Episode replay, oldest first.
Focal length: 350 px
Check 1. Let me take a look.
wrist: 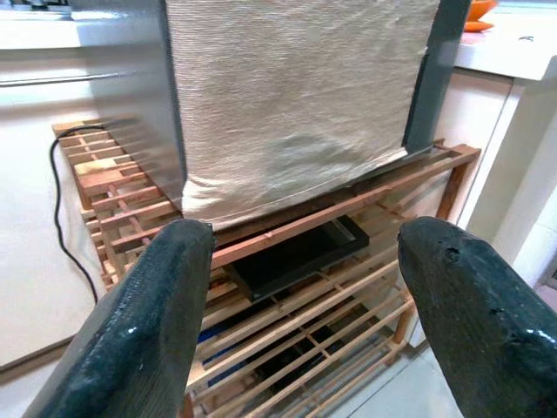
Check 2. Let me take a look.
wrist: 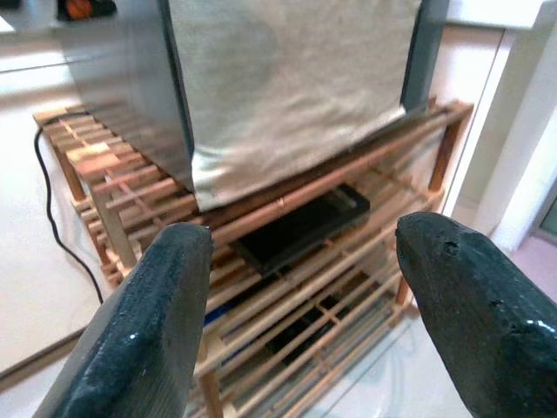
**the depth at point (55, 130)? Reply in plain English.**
Point (55, 130) is at a depth of 59.2 cm.

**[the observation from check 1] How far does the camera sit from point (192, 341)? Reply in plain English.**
In camera coordinates, point (192, 341) has a depth of 8.5 cm.

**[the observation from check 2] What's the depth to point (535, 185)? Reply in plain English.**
Measured from the camera, point (535, 185) is 109.0 cm away.

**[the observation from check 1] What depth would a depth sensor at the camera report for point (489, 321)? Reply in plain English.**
The z-distance from the camera to point (489, 321) is 6.2 cm.

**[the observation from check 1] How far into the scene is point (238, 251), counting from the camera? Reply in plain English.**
The estimated depth of point (238, 251) from the camera is 37.3 cm.

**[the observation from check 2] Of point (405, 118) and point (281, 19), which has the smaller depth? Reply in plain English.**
Of point (405, 118) and point (281, 19), the shallower in depth is point (281, 19).

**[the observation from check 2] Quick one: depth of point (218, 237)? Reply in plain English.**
Looking through the camera, point (218, 237) is about 34.9 cm away.

